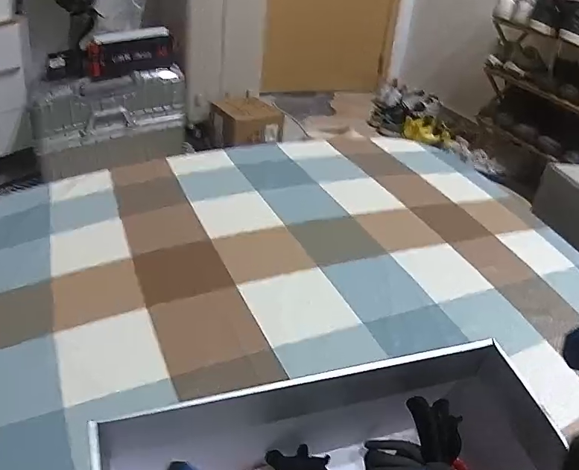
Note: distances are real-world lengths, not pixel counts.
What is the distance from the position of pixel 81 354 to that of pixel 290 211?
0.717 ft

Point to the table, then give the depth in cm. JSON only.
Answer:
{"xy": [233, 268], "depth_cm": 33.2}

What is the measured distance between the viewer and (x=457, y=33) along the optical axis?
2.000 m

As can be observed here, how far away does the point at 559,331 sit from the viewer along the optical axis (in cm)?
30.6

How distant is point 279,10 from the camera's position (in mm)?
2021

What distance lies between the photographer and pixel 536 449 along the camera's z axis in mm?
165

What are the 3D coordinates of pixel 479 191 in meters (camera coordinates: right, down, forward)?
(0.214, -0.058, 0.497)

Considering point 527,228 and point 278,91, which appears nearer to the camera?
point 527,228

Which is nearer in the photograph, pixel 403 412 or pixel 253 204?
pixel 403 412

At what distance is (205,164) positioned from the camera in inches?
18.92

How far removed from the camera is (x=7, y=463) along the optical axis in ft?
0.606

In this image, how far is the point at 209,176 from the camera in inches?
18.06

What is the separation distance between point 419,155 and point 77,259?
417mm

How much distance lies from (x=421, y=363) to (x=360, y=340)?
0.093 metres

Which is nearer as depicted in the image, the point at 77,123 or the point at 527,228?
the point at 527,228

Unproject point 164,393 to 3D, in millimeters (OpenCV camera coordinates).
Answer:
(-70, 84, 234)

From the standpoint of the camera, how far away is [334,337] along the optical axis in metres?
0.280

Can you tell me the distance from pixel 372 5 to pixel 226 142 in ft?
4.250

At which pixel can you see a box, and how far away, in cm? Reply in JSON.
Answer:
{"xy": [278, 398], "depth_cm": 17.0}
